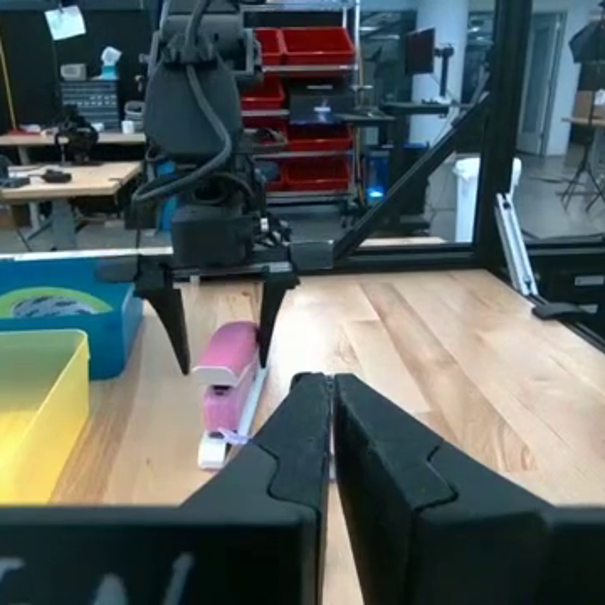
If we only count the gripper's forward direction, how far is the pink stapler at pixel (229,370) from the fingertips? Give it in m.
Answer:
0.21 m along the approach axis.
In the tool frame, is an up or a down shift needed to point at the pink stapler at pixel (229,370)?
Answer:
Move the gripper down.
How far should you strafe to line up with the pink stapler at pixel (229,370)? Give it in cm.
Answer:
My estimate is 4 cm left.
